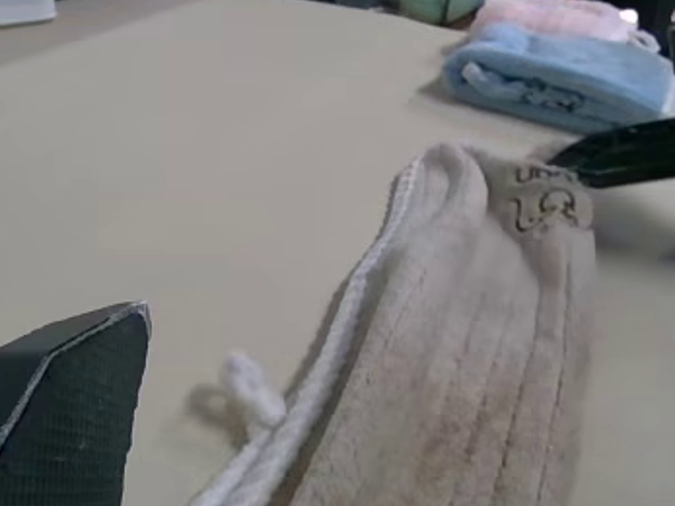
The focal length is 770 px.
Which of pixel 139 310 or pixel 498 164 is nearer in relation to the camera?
pixel 139 310

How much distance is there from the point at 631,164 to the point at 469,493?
22.4 centimetres

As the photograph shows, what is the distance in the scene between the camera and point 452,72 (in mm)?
580

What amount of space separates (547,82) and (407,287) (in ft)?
0.946

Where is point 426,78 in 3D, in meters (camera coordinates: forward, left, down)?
(0.622, -0.073, -0.141)

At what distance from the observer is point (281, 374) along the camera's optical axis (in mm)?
270

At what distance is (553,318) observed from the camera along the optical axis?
31.8cm

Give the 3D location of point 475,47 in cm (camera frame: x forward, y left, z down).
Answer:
(56.9, -10.3, -15.3)

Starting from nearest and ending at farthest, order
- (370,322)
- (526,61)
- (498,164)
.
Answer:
(370,322) → (498,164) → (526,61)

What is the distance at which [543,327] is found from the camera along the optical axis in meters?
0.310

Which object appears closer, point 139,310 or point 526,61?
point 139,310

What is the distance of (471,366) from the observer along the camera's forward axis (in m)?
0.282

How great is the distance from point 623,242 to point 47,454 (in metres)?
0.361

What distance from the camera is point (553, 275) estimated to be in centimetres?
34.8

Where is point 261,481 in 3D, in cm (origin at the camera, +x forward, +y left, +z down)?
(22.0, 2.2, 6.6)

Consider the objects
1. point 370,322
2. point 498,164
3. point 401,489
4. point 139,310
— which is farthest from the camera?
point 498,164

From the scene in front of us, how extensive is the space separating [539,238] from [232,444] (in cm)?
19.8

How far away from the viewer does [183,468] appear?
227 millimetres

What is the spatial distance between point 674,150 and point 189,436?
27.5 cm

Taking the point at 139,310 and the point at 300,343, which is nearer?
the point at 139,310

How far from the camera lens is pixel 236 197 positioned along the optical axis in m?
0.391

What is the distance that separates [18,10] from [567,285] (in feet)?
1.741

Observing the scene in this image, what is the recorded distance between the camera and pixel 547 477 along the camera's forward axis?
0.777ft
